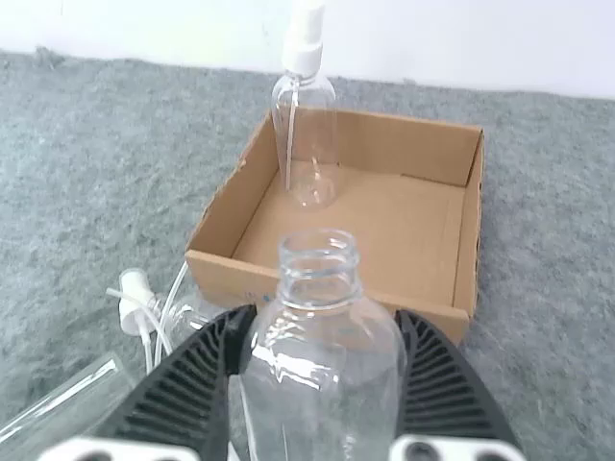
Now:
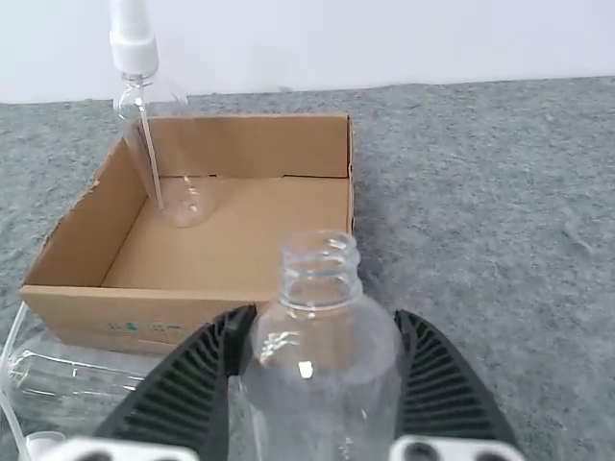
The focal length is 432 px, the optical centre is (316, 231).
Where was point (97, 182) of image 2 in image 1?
[244, 162]
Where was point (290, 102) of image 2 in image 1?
[413, 96]
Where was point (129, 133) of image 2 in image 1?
[279, 124]
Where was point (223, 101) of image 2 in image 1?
[347, 86]
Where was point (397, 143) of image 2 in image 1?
[519, 156]
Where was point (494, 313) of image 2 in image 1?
[598, 350]
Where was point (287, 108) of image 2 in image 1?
[410, 102]
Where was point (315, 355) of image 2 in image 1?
moved
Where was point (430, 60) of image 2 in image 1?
[567, 71]
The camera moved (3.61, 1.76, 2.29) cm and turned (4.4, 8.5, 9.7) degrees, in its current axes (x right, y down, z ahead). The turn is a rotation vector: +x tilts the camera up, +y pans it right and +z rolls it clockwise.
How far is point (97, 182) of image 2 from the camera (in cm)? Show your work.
Match in image 1: (244, 162)
Lens distortion: small
Corrected for the turn = (244, 162) rotated by (-4.4, -8.5, -9.7) degrees = (169, 213)
Shift in x = 169 - 97 = 72 px
Pixels from centre = 169 - 316 = -147 px
Depth = (focal length * move right - pixels from centre * move ahead) / shift = (432 * 3.61 - (-147) * 2.29) / 72 = (1559.52 - (-336.63)) / 72 = 1896.15 / 72 = 26.3 cm
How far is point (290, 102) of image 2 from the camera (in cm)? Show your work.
Match in image 1: (413, 96)
Lens distortion: small
Corrected for the turn = (413, 96) rotated by (-4.4, -8.5, -9.7) degrees = (326, 125)
Shift in x = 326 - 290 = 36 px
Pixels from centre = 326 - 316 = 10 px
Depth = (focal length * move right - pixels from centre * move ahead) / shift = (432 * 3.61 - 10 * 2.29) / 36 = (1559.52 - 22.9) / 36 = 1536.62 / 36 = 42.7 cm
